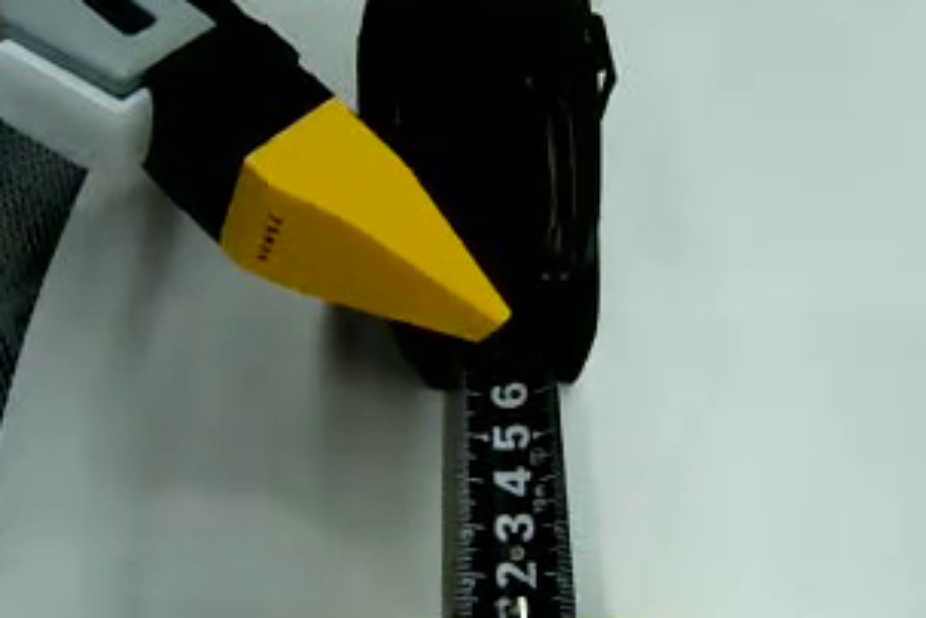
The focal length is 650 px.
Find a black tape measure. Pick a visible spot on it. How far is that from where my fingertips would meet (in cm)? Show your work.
Where the fingertips would meet: pixel (536, 603), depth ≈ 12.5 cm
Black tape measure: pixel (516, 616), depth ≈ 10.8 cm
Ahead = object depth - fingertip depth = 10.8 - 12.5 = -1.7 cm
Right of the fingertips ≈ -0.4 cm
Down from the fingertips ≈ -0.6 cm
Straight-line distance = √(ahead² + right² + down²) = √((-1.7)² + (-0.4)² + (-0.6)²) = 1.8 cm
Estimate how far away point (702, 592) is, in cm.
12.6
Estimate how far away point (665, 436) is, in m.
0.14
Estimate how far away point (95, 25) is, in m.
0.08
